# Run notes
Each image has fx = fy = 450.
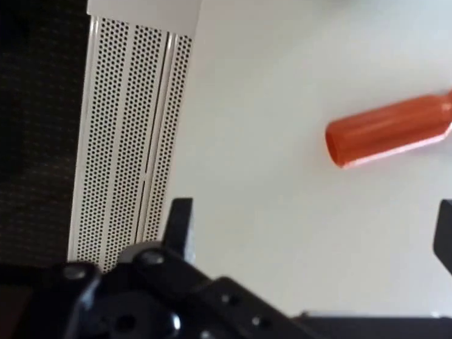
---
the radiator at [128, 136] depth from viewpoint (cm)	45.5
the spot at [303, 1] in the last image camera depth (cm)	25.2
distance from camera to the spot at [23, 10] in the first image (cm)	99.8
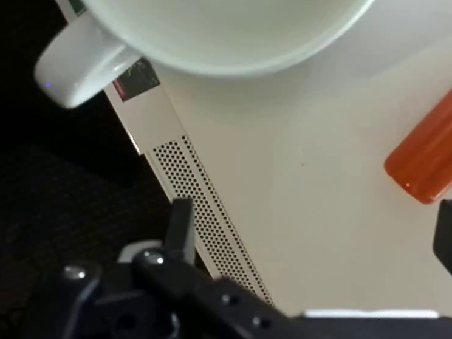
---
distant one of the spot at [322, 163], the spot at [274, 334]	spot at [322, 163]
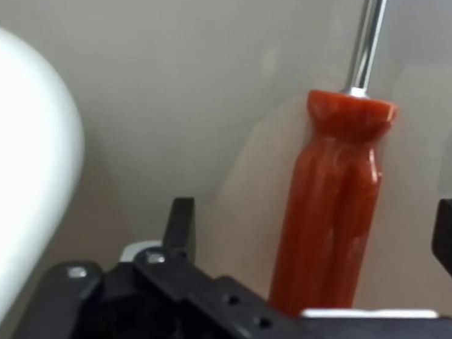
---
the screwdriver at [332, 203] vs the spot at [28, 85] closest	spot at [28, 85]
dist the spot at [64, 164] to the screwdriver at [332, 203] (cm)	8.0
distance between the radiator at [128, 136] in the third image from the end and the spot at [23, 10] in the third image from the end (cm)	72.2
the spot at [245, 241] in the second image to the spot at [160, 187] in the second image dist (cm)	90.6
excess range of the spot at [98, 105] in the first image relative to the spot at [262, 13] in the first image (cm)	19.0
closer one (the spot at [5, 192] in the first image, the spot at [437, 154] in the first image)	spot at [437, 154] in the first image
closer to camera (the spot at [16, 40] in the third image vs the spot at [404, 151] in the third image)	spot at [16, 40] in the third image
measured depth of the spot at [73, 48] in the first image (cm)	102.9
